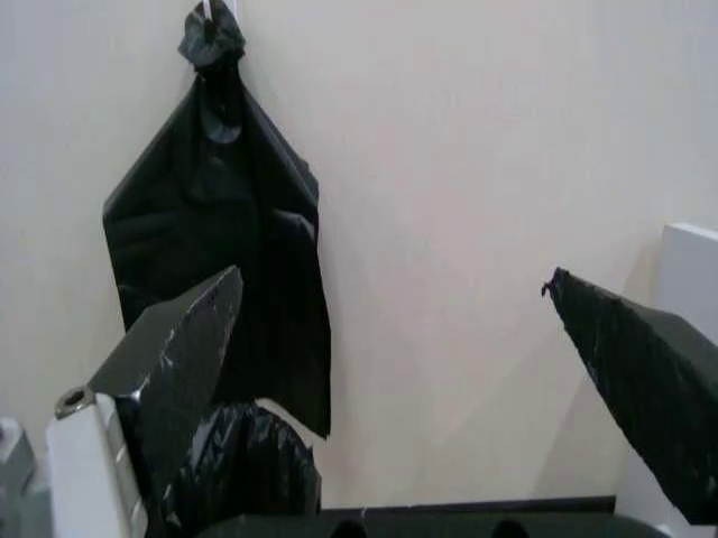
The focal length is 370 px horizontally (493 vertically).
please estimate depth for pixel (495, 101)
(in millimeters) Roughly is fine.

479

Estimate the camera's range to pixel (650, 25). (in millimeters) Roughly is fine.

459

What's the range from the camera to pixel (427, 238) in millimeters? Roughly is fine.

514

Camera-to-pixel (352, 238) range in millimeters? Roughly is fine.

516

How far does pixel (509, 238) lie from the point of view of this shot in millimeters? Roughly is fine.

513

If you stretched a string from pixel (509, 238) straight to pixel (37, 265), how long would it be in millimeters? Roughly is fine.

679

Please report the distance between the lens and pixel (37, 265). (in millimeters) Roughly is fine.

525

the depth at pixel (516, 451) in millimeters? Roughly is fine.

577

